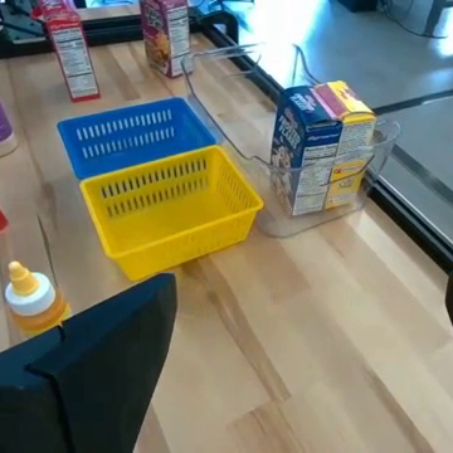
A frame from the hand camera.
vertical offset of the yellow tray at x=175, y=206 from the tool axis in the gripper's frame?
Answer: down by 8.8 cm
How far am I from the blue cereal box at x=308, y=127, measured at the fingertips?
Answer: 29.8 cm
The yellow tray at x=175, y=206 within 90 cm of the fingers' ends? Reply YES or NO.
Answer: YES
